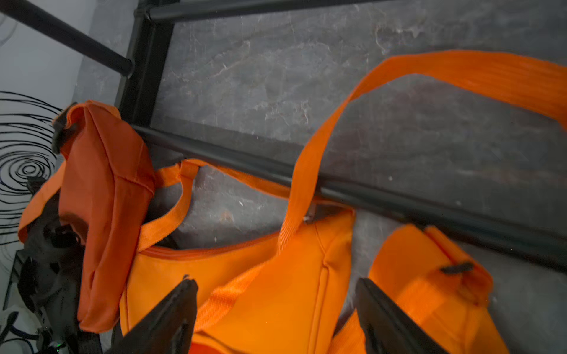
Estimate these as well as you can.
**Relative to the gripper, is the strap @ 52,186 on the left?**
yep

**In the direction the fingers point, how far is the strap @ 52,186 ahead of the jaws?**
216 mm

